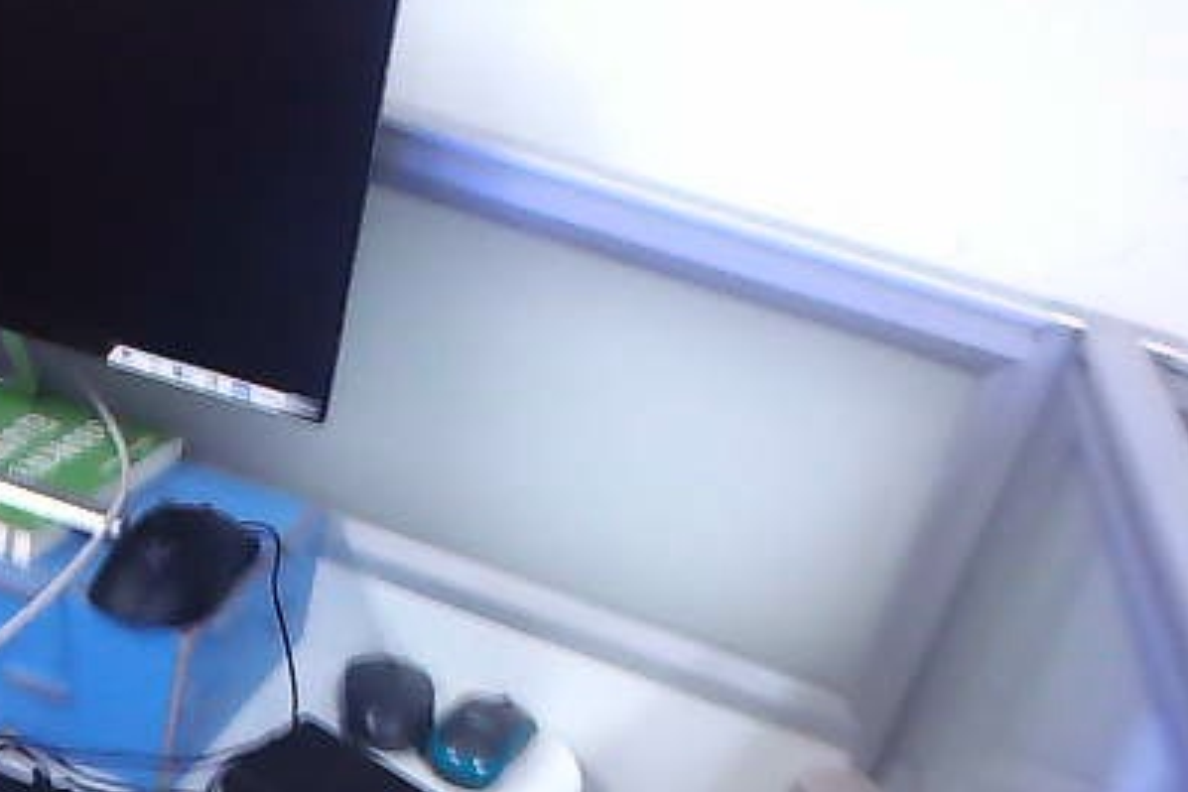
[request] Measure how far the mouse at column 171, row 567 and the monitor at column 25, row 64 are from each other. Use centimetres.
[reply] 29.2 centimetres
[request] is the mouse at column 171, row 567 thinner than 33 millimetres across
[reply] No
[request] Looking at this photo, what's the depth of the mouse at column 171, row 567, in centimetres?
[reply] 76.8 centimetres
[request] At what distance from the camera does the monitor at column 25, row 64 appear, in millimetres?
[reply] 757 millimetres
